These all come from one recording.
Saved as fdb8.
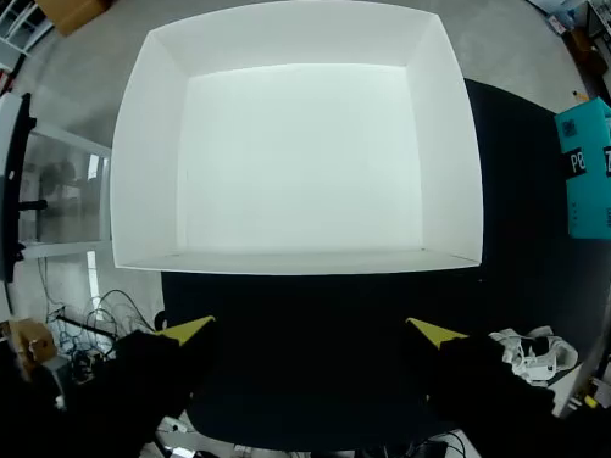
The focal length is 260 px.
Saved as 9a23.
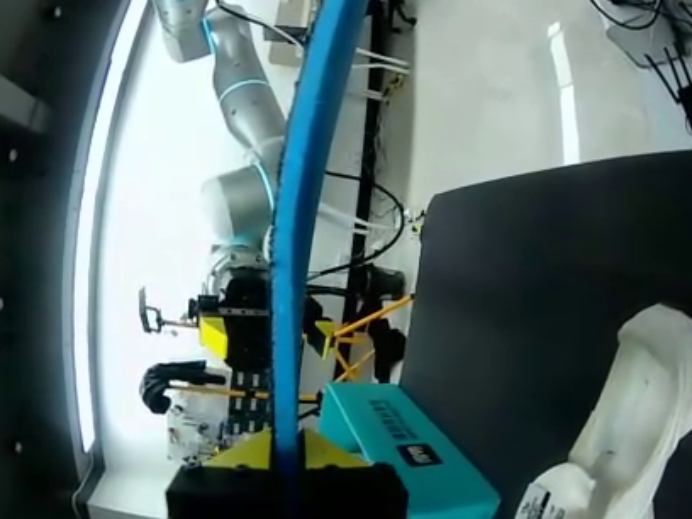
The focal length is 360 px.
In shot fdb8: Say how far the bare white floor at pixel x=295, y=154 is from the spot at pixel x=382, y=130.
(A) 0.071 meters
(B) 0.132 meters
B

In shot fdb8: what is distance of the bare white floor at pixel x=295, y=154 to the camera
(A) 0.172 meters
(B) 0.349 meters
B

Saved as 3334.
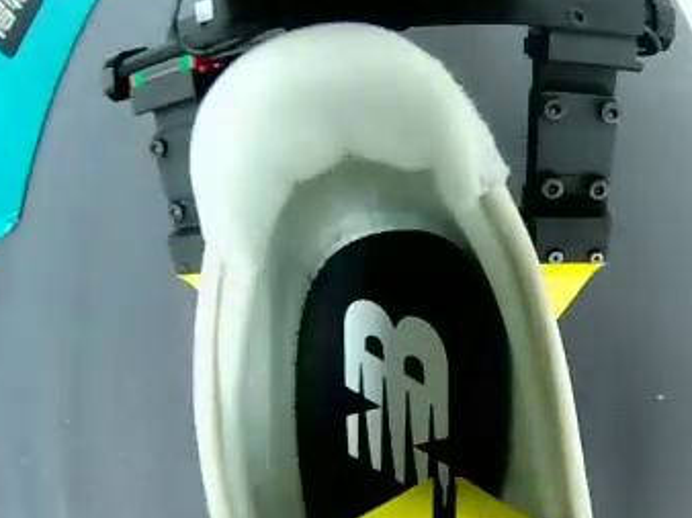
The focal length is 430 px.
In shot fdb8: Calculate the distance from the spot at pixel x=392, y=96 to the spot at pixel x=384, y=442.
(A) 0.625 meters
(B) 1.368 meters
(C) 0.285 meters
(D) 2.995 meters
A

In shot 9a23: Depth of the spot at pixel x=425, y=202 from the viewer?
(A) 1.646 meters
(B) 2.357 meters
B

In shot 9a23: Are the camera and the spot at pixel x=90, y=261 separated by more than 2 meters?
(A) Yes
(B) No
A

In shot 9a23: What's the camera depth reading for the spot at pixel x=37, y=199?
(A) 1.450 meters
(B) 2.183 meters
B

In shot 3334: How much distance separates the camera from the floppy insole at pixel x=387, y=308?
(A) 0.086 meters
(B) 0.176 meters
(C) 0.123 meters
C

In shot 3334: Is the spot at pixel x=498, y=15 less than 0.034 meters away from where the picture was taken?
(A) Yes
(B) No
B

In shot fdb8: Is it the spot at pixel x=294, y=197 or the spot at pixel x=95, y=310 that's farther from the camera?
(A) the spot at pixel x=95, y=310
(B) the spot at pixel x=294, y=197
A

